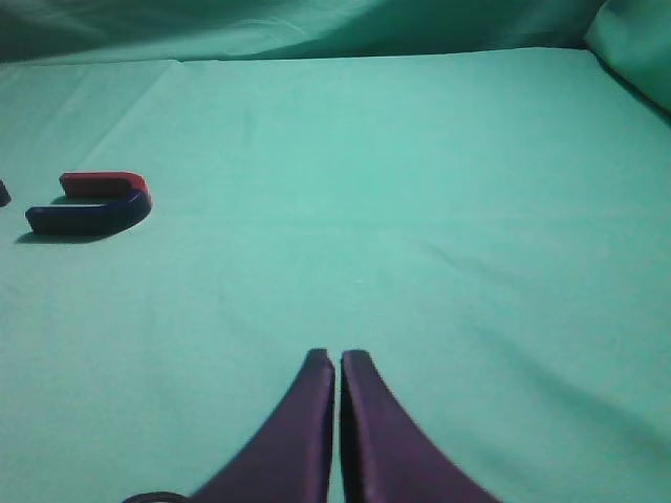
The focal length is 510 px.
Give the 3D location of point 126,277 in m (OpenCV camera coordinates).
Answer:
(-0.143, 0.030, 0.349)

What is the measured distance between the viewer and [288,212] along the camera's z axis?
1.293ft

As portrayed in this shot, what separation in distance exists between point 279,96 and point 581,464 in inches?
17.59

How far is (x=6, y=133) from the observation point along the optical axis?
0.53 meters

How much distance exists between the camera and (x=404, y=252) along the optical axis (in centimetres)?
35.1

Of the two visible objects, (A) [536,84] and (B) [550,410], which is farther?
(A) [536,84]

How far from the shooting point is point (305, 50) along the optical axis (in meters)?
0.68

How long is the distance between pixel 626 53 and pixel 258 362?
19.63 inches

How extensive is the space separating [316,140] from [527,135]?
191 millimetres

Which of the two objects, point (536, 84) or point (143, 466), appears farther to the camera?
point (536, 84)

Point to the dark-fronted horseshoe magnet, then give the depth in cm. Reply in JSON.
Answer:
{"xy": [89, 204], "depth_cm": 41.4}

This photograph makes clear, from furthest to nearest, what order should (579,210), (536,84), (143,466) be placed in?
(536,84)
(579,210)
(143,466)

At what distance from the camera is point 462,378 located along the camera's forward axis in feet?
0.90

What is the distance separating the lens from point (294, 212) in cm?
39.4

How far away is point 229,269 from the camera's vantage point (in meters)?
0.35

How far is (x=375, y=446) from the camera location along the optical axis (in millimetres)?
76

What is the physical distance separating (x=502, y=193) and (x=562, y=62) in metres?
0.28

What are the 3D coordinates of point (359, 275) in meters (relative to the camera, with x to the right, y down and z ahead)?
(0.014, 0.028, 0.337)
